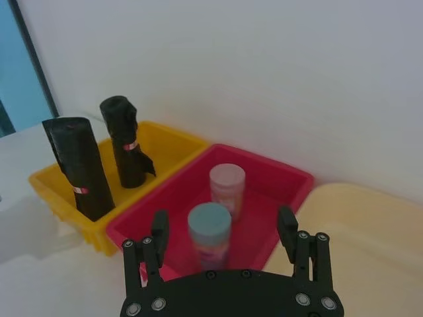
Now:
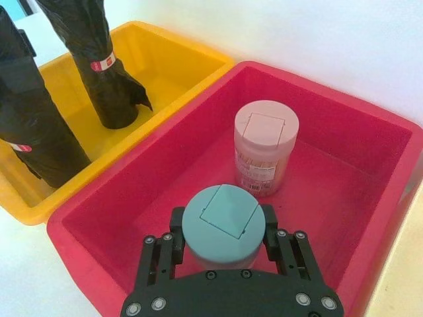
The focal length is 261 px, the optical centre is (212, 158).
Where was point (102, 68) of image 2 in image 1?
[130, 148]
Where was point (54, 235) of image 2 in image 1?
[110, 234]
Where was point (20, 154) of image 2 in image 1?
[79, 196]
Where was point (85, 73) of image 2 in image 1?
[118, 151]
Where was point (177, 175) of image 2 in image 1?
[174, 213]
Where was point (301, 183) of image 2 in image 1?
[254, 216]
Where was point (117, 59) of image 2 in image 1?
[138, 143]
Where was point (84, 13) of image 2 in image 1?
[126, 119]
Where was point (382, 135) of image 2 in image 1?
[295, 182]
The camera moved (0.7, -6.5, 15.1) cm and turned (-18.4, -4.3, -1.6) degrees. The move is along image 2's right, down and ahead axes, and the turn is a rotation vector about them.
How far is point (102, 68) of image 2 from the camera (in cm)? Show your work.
Match in image 1: (130, 148)
Lens distortion: small
With the camera's turn undone = (130, 148) rotated by (18.4, 4.3, 1.6) degrees = (148, 59)
Shift in x = 148 − 102 = 46 px
Pixels from centre = 148 − 212 = -64 px
Depth = (focal length × move right − pixels from centre × move ahead) ÷ shift = (261 × 0.7 − (-64) × 15.1) ÷ 46 = (182.7 − (-966.4)) ÷ 46 = 1149.1 ÷ 46 = 25.0 cm
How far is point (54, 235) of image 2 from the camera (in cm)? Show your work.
Match in image 1: (110, 234)
Lens distortion: small
With the camera's turn undone = (110, 234) rotated by (18.4, 4.3, 1.6) degrees = (135, 145)
Shift in y = 145 − 235 = -90 px
Pixels from centre = 145 − 158 = -13 px
Depth = (focal length × move down − pixels from centre × move ahead) ÷ shift = (261 × (-6.5) − (-13) × 15.1) ÷ (-90) = (-1696.5 − (-196.3)) ÷ (-90) = -1500.2 ÷ (-90) = 16.7 cm
